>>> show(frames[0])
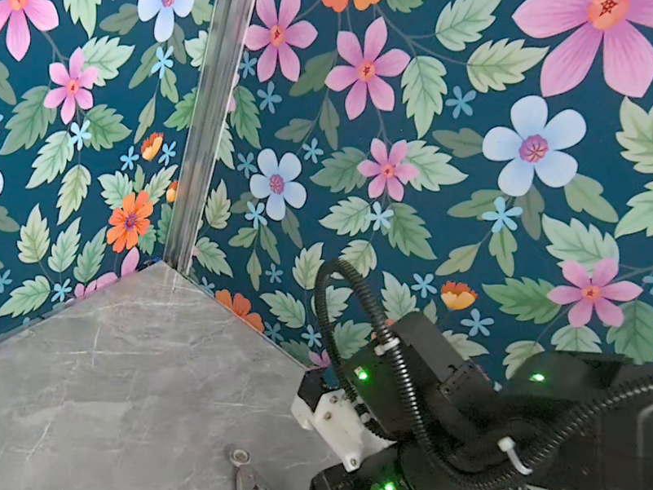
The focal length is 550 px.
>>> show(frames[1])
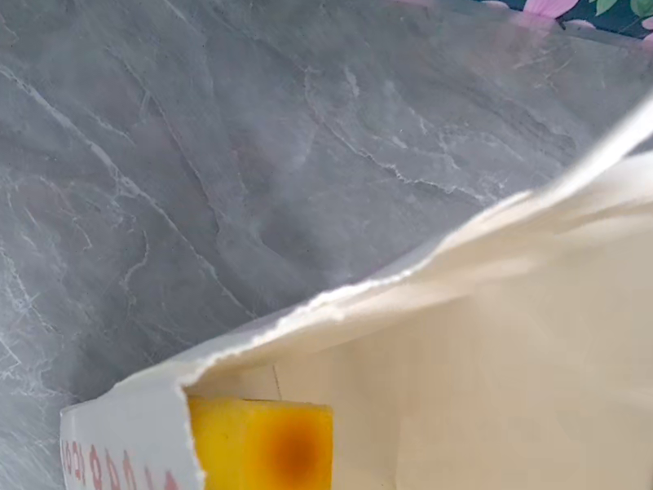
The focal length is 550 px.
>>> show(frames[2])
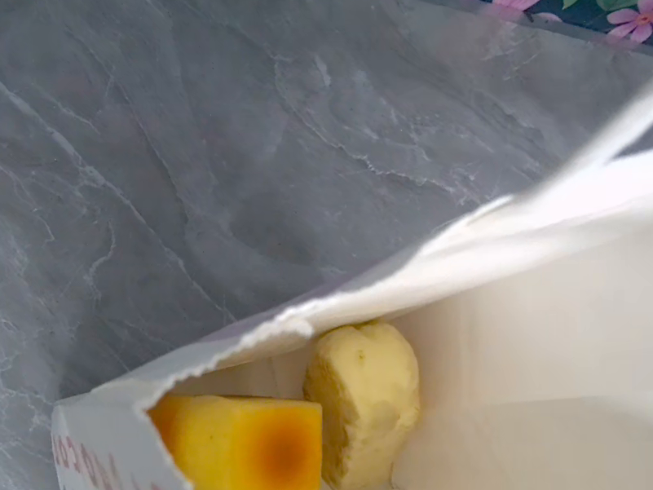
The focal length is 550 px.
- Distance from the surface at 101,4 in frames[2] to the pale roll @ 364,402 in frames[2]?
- It comes to 31.4 cm.
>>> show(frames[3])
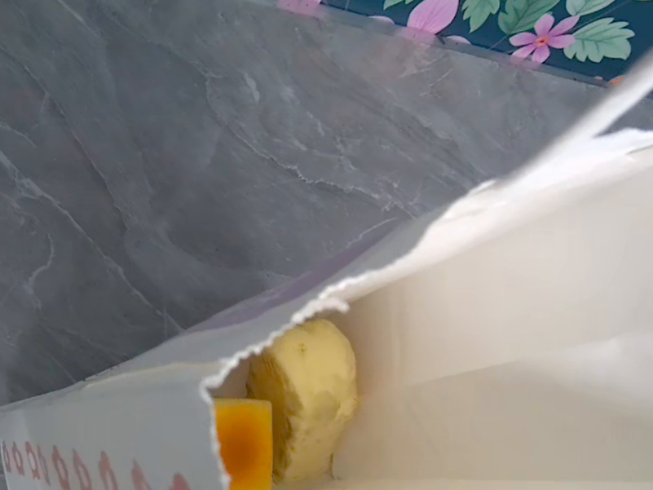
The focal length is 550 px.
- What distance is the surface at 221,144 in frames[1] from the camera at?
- About 40.7 cm from the camera.
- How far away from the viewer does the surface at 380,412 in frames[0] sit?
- I'd say 39.8 cm.
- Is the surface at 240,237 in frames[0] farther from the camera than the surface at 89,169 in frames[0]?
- yes
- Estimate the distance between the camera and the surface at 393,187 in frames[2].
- That's 44.4 cm.
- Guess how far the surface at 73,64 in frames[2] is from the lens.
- The depth is 36.9 cm.
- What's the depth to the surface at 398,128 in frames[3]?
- Depth: 51.7 cm.
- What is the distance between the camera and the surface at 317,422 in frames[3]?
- Maybe 30.7 cm.
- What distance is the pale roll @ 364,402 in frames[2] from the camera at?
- Estimated at 29.3 cm.
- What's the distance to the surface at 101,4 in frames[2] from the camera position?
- Estimated at 39.2 cm.
